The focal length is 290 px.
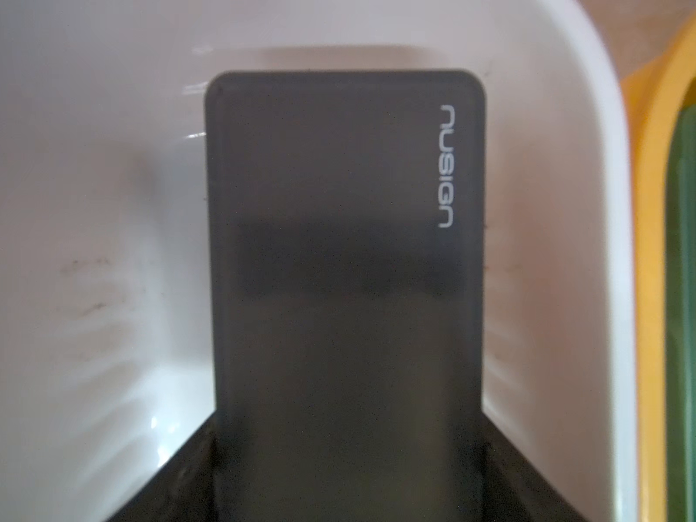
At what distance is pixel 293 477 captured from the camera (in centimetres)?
7.5

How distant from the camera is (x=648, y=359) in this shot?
0.219ft

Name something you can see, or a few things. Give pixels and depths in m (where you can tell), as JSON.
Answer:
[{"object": "white bin", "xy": [58, 180]}, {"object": "black case", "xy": [343, 248], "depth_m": 0.072}]

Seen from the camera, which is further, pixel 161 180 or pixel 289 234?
pixel 161 180

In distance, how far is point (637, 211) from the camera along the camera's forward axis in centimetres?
6.5

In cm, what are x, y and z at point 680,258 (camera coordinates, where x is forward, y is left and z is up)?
(11.1, -12.5, 0.1)

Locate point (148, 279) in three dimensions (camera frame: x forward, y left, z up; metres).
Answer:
(0.121, 0.082, -0.007)

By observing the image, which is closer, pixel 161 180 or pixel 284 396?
pixel 284 396

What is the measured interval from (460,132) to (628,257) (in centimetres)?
4.5

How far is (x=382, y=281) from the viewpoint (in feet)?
0.238

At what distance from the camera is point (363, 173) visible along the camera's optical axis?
71 millimetres

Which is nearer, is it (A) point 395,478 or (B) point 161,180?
(A) point 395,478

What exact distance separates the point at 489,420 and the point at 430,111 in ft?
0.268

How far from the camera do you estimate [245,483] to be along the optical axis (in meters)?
0.075

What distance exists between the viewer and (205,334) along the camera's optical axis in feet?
0.411

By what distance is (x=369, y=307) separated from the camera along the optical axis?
7.3cm

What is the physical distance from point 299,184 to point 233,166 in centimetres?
1.6

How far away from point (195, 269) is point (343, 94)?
91 mm
